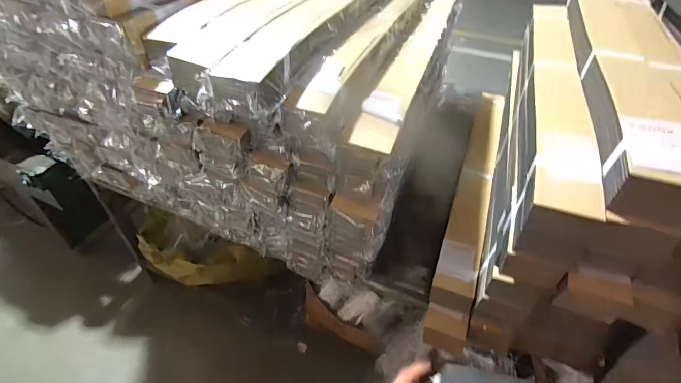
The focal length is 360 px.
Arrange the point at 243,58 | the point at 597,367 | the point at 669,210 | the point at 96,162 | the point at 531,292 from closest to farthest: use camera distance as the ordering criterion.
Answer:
the point at 669,210 → the point at 243,58 → the point at 531,292 → the point at 597,367 → the point at 96,162

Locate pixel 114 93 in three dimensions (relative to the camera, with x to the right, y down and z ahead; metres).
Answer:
(-0.460, -0.200, 0.724)

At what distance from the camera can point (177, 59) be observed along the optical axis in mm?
562

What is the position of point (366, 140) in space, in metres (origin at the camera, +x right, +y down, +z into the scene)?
(0.044, -0.086, 0.604)

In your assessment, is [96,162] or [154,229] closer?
[96,162]

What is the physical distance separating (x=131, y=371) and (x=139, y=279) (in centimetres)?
43.8

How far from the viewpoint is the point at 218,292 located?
5.415 feet

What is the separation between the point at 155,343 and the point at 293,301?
62.0 centimetres

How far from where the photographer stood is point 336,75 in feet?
2.08

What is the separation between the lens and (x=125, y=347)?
154.8 centimetres

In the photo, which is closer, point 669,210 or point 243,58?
point 669,210

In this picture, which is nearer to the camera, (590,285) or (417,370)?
(417,370)

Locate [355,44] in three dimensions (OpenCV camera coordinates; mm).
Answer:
(30, -297, 719)

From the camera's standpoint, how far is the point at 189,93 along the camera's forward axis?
617mm

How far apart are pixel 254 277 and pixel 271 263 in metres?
0.10

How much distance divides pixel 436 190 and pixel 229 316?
1.11 m

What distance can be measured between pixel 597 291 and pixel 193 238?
4.625 feet

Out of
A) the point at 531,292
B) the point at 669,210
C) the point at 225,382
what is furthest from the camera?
the point at 225,382

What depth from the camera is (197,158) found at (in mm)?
697

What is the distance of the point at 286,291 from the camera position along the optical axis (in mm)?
1743

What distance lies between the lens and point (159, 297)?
1.70 meters

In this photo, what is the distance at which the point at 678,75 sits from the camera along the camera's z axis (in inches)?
24.88

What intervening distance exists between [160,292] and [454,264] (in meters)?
1.47
